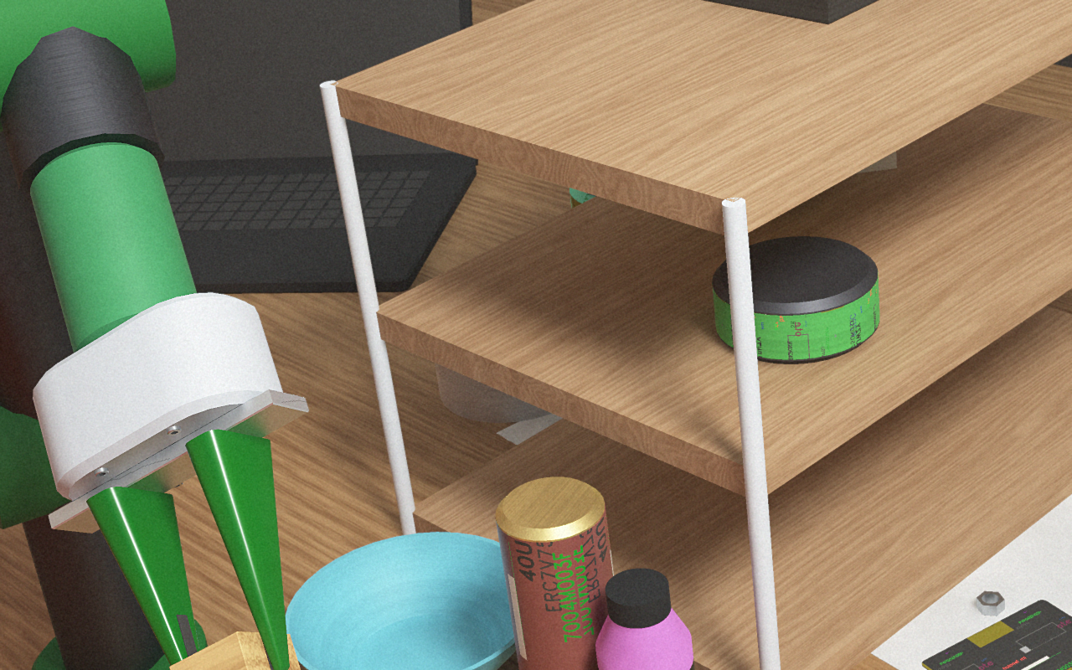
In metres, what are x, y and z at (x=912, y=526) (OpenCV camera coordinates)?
(0.210, 0.107, 1.047)

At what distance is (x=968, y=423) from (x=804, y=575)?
0.182m

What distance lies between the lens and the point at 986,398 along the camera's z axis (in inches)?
45.57

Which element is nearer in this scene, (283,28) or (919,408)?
(919,408)

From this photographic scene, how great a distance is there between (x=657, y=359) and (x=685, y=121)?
0.139 meters

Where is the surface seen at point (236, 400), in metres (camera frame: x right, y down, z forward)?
(-0.103, 0.023, 0.644)

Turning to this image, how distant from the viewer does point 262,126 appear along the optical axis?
1652mm

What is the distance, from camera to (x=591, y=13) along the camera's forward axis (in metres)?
1.050

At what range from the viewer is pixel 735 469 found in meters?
0.876

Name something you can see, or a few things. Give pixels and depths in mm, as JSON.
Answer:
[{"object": "nut", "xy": [990, 603], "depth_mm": 1004}]

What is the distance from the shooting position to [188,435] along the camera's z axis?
2.149 ft

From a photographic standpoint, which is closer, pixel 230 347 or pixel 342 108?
pixel 230 347

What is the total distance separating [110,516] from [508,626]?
39.4 cm

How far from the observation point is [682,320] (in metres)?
1.005

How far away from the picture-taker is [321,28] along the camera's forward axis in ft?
5.337

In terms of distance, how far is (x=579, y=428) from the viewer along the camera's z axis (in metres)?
1.185

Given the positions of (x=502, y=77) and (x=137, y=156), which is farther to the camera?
(x=502, y=77)

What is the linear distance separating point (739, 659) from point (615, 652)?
10.9 cm
